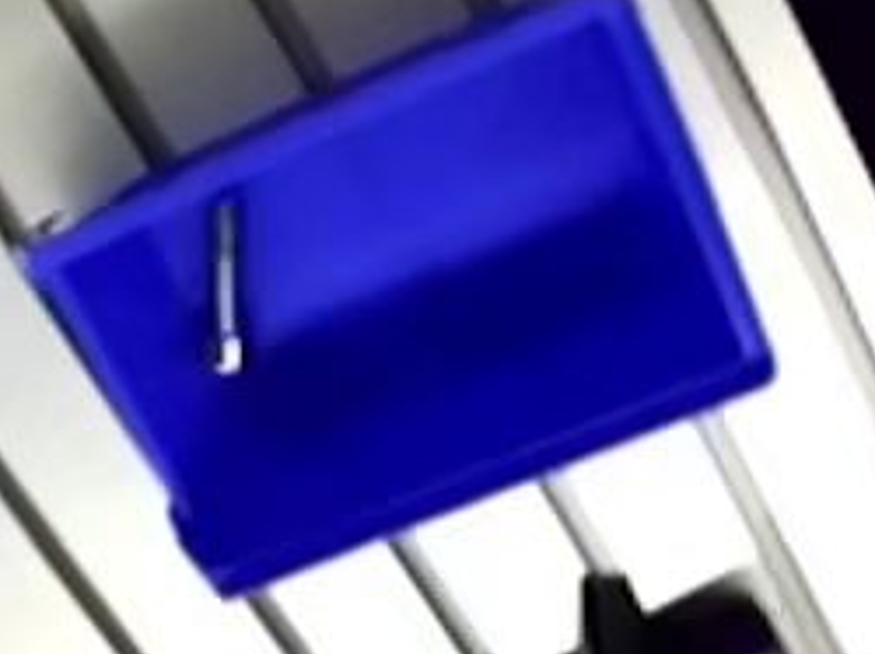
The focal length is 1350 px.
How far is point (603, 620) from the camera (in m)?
0.15
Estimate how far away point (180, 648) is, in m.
0.43
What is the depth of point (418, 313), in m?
0.38
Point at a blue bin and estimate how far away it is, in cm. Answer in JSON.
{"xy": [495, 309], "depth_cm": 37.9}
